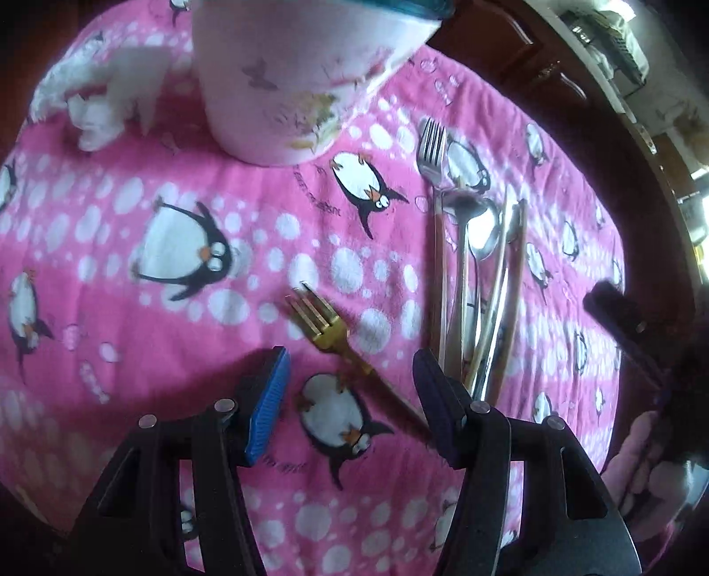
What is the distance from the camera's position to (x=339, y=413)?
12.3 centimetres

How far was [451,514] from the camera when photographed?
0.126 meters

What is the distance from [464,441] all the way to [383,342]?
78 millimetres

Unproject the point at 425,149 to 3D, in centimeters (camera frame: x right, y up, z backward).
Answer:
(6.0, 11.2, -19.3)

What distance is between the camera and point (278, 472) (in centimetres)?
10.4

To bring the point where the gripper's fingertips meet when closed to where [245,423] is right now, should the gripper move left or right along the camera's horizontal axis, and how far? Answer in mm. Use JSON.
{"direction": "left", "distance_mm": 31}

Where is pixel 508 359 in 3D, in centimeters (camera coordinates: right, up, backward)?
(11.6, -5.1, -17.2)

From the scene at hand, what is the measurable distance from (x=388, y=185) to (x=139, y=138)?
0.167 m

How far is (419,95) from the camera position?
0.184m

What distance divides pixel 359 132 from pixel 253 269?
0.126 metres

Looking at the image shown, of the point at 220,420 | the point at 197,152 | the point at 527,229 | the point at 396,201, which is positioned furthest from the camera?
the point at 527,229

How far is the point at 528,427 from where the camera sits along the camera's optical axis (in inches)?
2.61

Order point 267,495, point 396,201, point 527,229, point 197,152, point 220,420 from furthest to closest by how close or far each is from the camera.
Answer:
point 527,229 > point 396,201 > point 197,152 > point 267,495 > point 220,420

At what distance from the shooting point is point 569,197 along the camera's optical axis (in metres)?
0.250

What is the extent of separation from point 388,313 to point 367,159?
4.05 inches

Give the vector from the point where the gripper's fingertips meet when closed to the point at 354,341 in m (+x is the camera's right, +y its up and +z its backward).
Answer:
(0.002, 0.009, -0.005)

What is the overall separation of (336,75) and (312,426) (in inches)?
5.96

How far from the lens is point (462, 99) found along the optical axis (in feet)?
0.620

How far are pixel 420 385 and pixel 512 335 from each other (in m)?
0.118

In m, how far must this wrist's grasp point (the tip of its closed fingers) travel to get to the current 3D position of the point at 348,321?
0.020

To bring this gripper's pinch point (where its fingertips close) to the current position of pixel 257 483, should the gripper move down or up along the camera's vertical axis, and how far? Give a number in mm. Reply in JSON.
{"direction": "down", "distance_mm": 55}

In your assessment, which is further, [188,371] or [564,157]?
[564,157]

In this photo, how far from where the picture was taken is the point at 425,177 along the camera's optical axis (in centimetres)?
18.6

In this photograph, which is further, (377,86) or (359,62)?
(377,86)

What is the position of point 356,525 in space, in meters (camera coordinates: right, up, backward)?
(0.003, -0.128, -0.107)

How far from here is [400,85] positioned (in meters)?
0.178
